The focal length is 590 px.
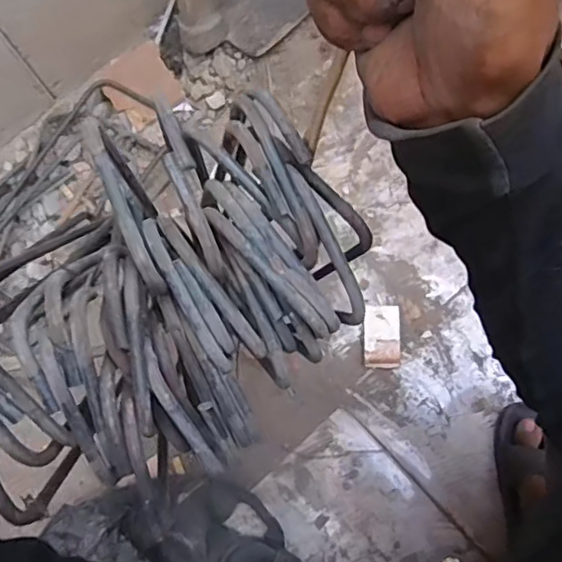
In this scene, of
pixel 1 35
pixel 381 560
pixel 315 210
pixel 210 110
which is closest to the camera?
pixel 315 210

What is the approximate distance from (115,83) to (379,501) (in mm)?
695

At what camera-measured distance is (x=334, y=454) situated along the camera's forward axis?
74.5 centimetres

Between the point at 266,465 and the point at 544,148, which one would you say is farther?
the point at 266,465

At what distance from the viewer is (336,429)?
0.754 m

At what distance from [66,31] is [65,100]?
0.344ft

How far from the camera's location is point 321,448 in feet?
2.457

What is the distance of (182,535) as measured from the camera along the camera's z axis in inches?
29.10

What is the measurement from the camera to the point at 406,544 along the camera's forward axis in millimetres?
697

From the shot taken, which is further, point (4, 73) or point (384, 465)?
point (4, 73)

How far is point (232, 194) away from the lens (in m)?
0.317

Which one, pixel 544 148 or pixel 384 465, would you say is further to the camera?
pixel 384 465

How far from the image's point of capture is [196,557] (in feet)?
2.369

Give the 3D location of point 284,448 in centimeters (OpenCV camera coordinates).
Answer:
(0.5, 21.7, 75.1)

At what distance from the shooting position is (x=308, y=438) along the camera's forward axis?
2.474 ft

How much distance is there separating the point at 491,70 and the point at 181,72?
810 mm

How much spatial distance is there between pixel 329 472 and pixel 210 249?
51.4cm

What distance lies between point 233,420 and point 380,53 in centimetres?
21.7

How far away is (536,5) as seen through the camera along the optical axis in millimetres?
168

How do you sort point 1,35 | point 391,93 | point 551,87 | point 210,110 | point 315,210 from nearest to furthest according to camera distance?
point 551,87 → point 391,93 → point 315,210 → point 1,35 → point 210,110

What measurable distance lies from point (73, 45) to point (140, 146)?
0.165 metres

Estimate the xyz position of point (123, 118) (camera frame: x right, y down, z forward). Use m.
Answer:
(-0.230, -0.239, 0.904)

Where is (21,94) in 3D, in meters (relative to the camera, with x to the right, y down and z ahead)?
(-0.367, -0.263, 0.882)
